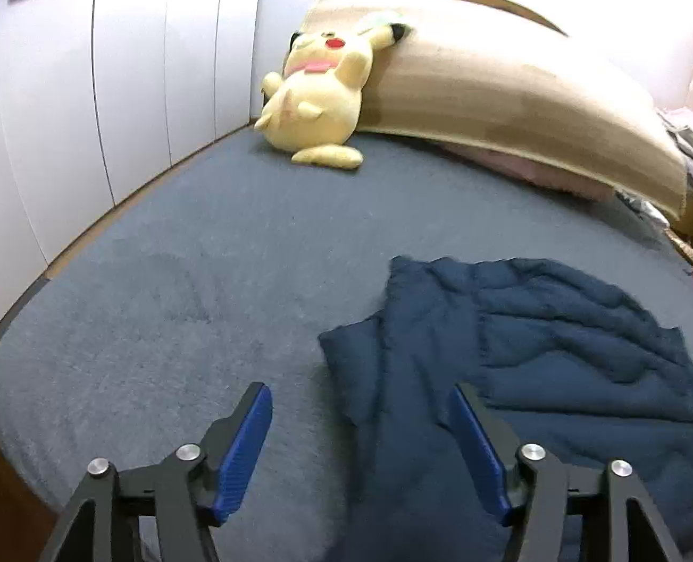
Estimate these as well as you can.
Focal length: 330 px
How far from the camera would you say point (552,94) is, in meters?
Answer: 0.531 meters.
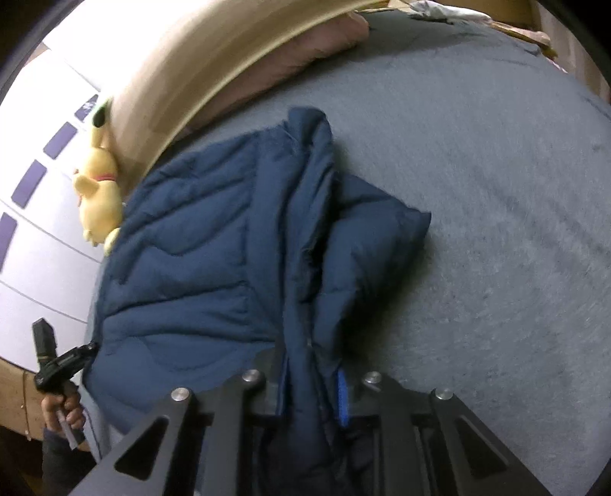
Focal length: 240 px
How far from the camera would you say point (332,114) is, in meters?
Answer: 0.239 meters.
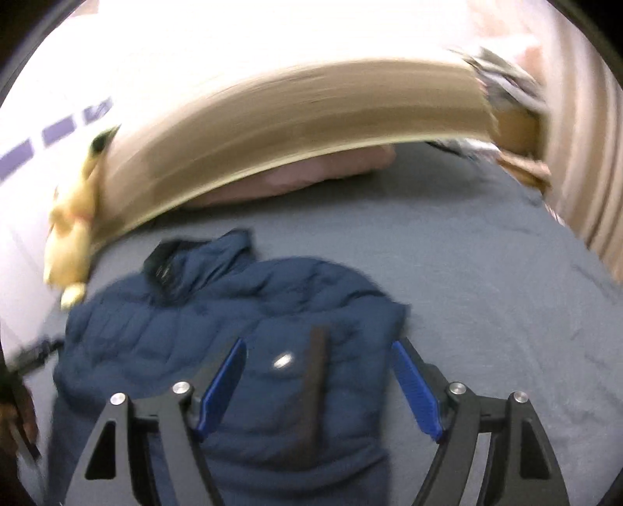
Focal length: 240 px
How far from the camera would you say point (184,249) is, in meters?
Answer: 0.332 meters.
